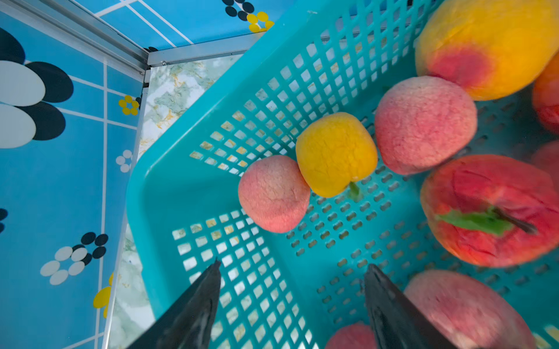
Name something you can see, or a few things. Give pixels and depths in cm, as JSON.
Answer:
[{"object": "red peach", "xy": [490, 211], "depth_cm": 11.1}, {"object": "teal basket", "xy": [157, 187], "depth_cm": 13.7}, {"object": "small pink peach", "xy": [273, 193], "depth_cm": 15.3}]

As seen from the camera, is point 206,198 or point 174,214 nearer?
point 174,214

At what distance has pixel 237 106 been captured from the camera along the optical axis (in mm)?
139

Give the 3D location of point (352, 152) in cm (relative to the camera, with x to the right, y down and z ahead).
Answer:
(4.6, -0.8, 14.3)

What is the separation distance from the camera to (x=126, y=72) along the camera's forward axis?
314 millimetres

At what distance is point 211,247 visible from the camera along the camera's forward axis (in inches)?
5.87

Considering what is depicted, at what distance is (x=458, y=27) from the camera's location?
5.08 inches

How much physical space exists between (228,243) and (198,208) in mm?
36

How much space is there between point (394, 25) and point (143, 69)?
14.55 inches

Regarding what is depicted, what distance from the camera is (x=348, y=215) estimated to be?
18.9 cm

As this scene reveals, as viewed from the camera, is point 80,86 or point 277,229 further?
point 80,86

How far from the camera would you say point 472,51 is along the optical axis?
12.8 centimetres

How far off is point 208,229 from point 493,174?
194 millimetres

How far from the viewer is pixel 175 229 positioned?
0.135 meters

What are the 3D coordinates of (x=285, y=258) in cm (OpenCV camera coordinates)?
(-0.3, 9.1, 20.0)

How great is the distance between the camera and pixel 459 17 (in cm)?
12.8

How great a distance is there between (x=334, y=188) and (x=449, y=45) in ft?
0.400

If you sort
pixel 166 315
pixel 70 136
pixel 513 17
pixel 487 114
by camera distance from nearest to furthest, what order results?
1. pixel 166 315
2. pixel 513 17
3. pixel 487 114
4. pixel 70 136
